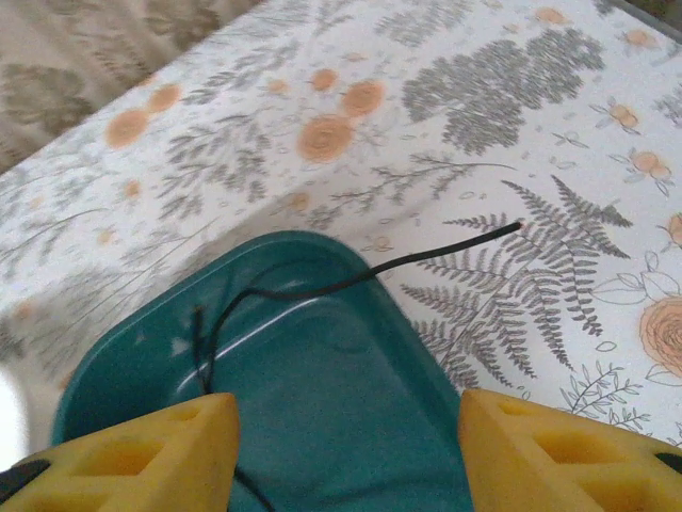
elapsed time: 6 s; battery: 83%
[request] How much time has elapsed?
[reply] The elapsed time is 6 seconds.
[request] Is the spot at pixel <318, 140> less than 5 inches away from where the picture was taken? Reply YES or NO.
[reply] NO
[request] How much extra depth does the spot at pixel <459, 15> have over the teal tray at <353, 373> (inches)?
[reply] 3
[request] Of the two, the spot at pixel <485, 271> and the spot at pixel <401, 91>, which is closest to the camera?
[reply] spot at pixel <485, 271>
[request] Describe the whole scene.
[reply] A teal tray sits on a white cloth printed with grey leaves and orange flowers, and a thin black cord hangs over the tray's edge. Two yellow gripper fingers show at the bottom of the view, and a beige patterned fabric is in the upper left corner.
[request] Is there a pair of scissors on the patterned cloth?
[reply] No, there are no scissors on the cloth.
[request] Ranking the spot at pixel <638, 211> and the spot at pixel <633, 414> by distance from the camera, which comes out farther?
[reply] spot at pixel <638, 211>
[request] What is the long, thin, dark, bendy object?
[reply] A black cable or cord
